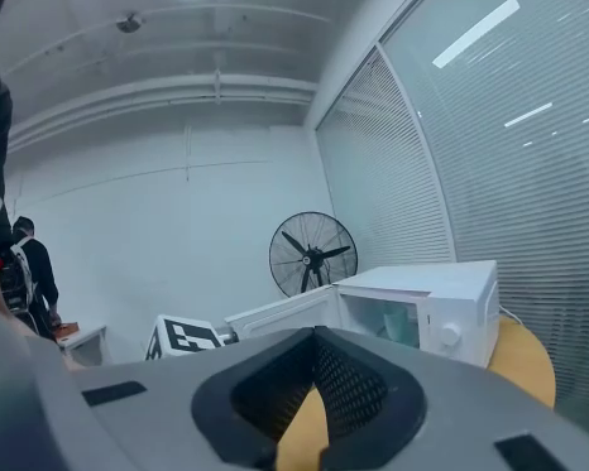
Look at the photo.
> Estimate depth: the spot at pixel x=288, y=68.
5.9 feet.
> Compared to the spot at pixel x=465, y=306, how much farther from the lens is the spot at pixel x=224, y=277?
4.6 feet.
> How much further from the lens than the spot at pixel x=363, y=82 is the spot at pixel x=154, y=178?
1.7 feet.
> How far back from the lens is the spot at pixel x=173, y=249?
5.2 feet.
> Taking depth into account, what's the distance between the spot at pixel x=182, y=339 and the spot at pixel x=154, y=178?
6.7 feet.
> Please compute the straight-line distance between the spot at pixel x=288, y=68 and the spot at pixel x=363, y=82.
4.1 feet.
